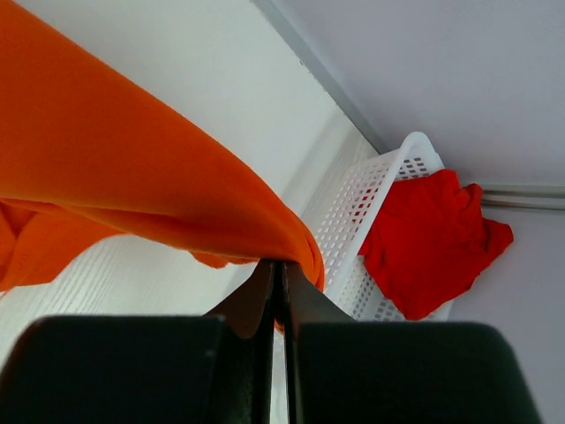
What is the distance between the camera and the surface at (486, 319)? Roughly is fine. Answer in a sentence.
The surface at (486, 319) appears at a camera distance of 0.48 m.

What is the distance between the camera and the surface at (234, 280)? Roughly is fine. Answer in a sentence.
The surface at (234, 280) appears at a camera distance of 0.38 m.

What is the distance between the camera and the surface at (111, 300)? Roughly is fine. Answer in a sentence.
The surface at (111, 300) appears at a camera distance of 0.30 m.

What is the distance between the camera and the surface at (298, 197)? Roughly is fine. Answer in a sentence.
The surface at (298, 197) appears at a camera distance of 0.43 m.

What is the distance between the camera and the surface at (83, 80)? Roughly is fine. Answer in a sentence.
The surface at (83, 80) appears at a camera distance of 0.16 m.

What is the distance between the camera and the surface at (275, 190)? Roughly is fine. Answer in a sentence.
The surface at (275, 190) appears at a camera distance of 0.40 m.

